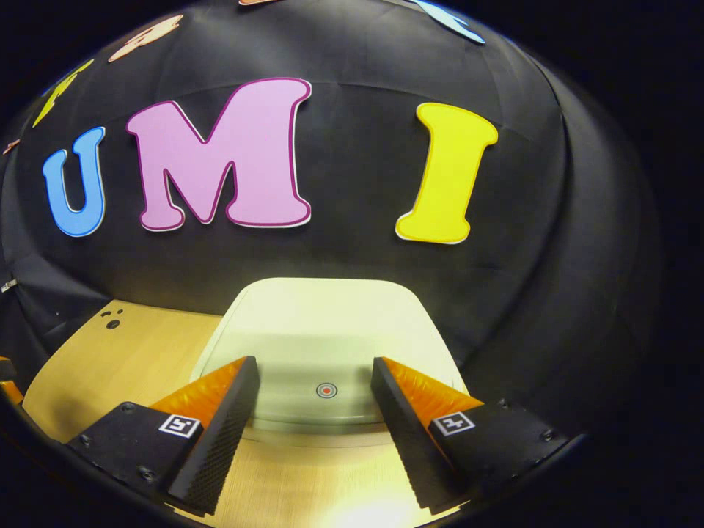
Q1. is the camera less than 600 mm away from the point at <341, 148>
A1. yep

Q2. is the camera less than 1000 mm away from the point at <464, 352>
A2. yep

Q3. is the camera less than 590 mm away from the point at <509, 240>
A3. yep

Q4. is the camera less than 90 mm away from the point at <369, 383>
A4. nope

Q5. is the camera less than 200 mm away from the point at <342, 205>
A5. nope

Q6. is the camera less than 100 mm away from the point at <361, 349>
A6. nope

